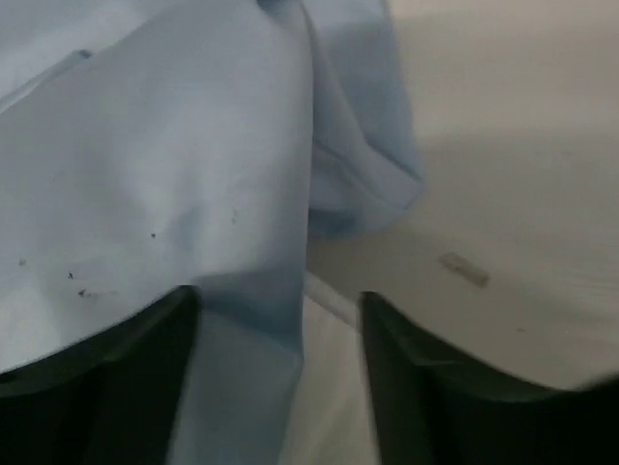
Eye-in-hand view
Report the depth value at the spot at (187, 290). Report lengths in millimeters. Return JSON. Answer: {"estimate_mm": 138}
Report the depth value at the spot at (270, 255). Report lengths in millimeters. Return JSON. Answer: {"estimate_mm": 140}
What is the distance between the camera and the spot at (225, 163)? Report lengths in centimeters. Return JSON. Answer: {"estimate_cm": 14.1}
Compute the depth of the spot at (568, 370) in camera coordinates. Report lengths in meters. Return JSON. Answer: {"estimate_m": 0.263}
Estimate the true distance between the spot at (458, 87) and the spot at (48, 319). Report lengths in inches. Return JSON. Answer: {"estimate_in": 8.9}
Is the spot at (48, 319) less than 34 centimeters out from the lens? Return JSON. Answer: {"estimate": true}
